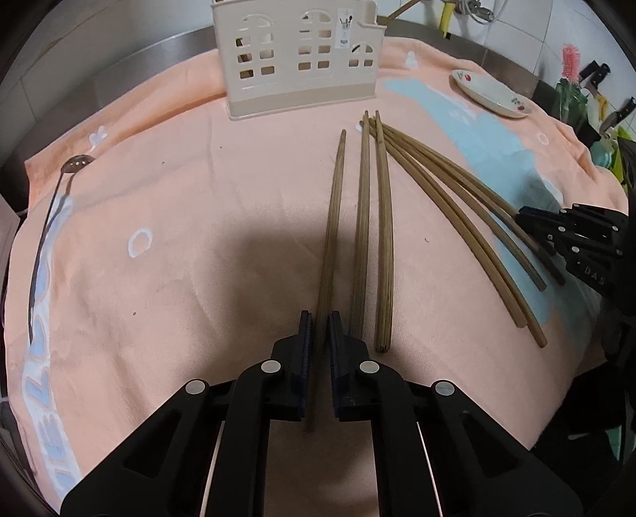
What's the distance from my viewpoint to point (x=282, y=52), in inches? 7.2 inches
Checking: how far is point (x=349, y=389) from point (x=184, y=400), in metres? 0.052 metres
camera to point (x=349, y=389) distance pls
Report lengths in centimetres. 6.9 centimetres
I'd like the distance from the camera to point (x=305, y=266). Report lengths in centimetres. 14.4 centimetres
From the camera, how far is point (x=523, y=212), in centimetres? 16.2 centimetres
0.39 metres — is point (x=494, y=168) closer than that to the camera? Yes
